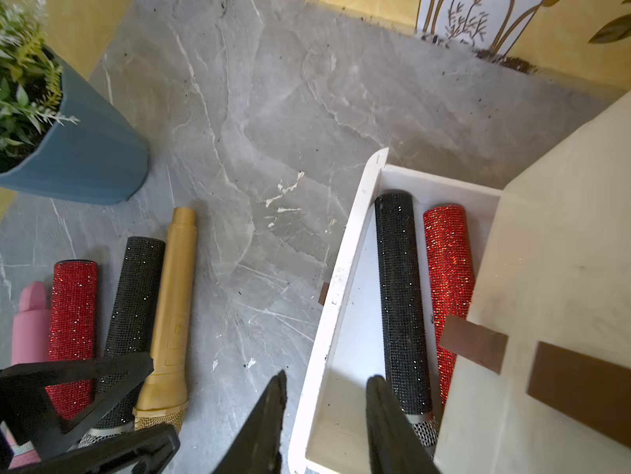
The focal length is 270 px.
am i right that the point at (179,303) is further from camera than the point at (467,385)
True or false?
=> true
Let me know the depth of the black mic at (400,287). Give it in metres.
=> around 0.242 m
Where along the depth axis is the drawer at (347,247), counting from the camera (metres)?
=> around 0.213 m
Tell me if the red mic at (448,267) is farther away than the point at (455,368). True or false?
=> true
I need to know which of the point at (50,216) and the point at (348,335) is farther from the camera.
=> the point at (50,216)
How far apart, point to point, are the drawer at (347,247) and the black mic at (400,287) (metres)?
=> around 0.069 m
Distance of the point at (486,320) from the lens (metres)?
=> around 0.172 m
